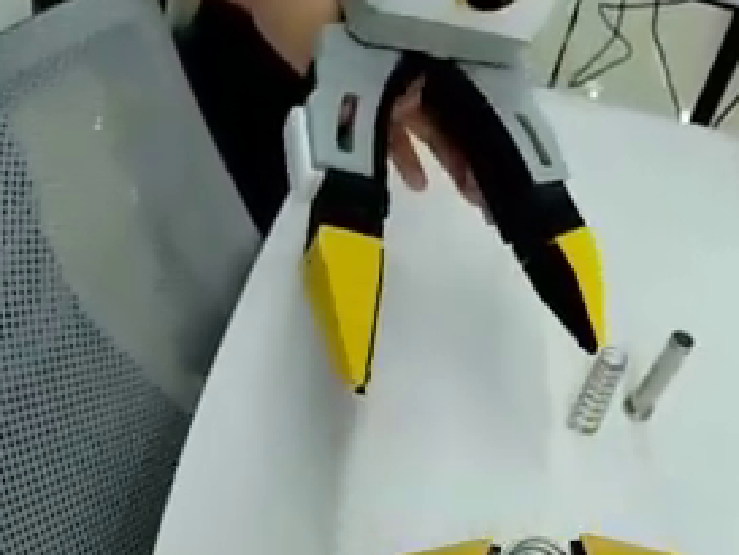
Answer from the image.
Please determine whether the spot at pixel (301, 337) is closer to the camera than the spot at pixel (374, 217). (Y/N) N
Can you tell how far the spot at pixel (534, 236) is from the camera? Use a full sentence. From the lens, the spot at pixel (534, 236) is about 0.205 metres away.
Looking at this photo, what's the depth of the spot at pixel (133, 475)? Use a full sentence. From the look of it, the spot at pixel (133, 475) is 0.244 metres from the camera.
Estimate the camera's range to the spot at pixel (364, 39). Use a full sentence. Measured from the camera, the spot at pixel (364, 39) is 0.203 metres away.
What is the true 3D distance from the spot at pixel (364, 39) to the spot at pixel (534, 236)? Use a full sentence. distance from the spot at pixel (364, 39) to the spot at pixel (534, 236) is roughly 0.099 metres
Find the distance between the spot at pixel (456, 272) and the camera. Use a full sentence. The depth of the spot at pixel (456, 272) is 0.333 metres.
